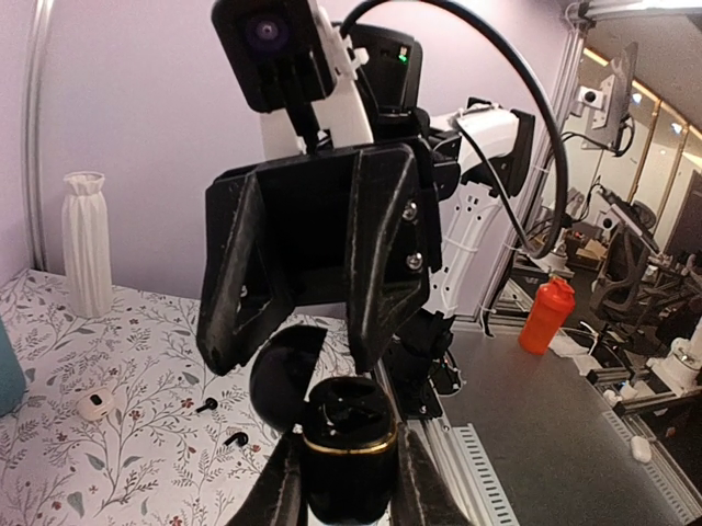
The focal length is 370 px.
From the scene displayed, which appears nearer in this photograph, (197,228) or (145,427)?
(145,427)

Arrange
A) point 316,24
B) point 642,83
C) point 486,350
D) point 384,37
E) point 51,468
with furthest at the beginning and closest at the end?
point 642,83, point 486,350, point 51,468, point 384,37, point 316,24

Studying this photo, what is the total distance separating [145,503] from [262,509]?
0.383m

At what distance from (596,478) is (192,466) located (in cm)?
59.5

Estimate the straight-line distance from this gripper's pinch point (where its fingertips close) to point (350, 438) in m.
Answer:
0.024

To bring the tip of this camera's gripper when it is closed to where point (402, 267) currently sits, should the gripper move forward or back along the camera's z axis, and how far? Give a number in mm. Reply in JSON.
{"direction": "forward", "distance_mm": 51}

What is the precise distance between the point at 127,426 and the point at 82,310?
257 mm

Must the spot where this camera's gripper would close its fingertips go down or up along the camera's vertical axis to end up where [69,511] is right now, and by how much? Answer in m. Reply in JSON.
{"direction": "down", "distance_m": 0.214}

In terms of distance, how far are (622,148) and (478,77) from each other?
294 millimetres

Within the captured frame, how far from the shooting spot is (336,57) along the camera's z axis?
141 mm

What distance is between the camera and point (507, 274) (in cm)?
79.4

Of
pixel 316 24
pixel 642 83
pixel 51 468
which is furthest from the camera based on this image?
pixel 642 83

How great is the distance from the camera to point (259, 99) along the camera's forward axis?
13.0 centimetres

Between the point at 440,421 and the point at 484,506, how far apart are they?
158 millimetres

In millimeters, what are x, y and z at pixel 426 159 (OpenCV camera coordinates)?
(34, -42, 155)

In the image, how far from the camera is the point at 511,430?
52.8 centimetres

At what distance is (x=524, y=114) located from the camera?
1.327 feet

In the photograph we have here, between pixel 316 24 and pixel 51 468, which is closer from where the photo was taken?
pixel 316 24

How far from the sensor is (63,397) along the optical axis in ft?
1.247

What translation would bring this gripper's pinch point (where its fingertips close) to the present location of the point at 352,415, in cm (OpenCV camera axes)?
(0.1, -1.7, -1.5)

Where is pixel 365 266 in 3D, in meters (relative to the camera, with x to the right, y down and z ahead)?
(0.005, 0.002, 0.101)

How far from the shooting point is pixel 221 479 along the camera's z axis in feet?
1.187

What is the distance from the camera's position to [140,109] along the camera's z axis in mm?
563

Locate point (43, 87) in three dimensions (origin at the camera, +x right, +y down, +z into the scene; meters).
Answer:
(-0.586, -0.329, 0.503)

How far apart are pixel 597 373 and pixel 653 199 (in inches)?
158.11

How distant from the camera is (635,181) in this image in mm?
3364

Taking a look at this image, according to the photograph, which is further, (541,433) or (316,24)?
(541,433)
